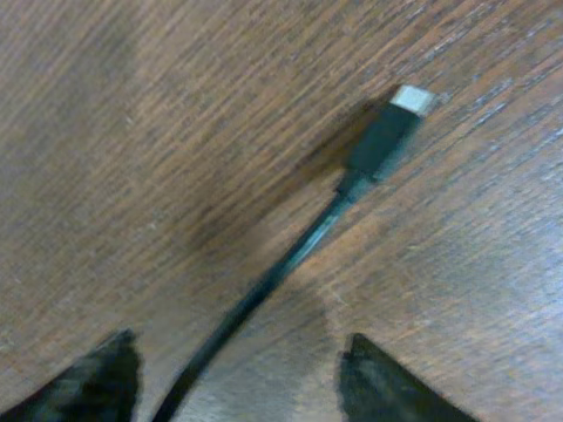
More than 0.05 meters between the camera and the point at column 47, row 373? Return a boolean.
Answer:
True
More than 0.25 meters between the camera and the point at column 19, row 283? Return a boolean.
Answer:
False
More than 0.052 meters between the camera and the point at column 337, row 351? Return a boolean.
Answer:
True
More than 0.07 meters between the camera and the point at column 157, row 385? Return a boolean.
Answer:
True
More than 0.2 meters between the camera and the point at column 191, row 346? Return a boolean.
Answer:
False
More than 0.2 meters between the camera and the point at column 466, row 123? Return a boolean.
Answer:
False
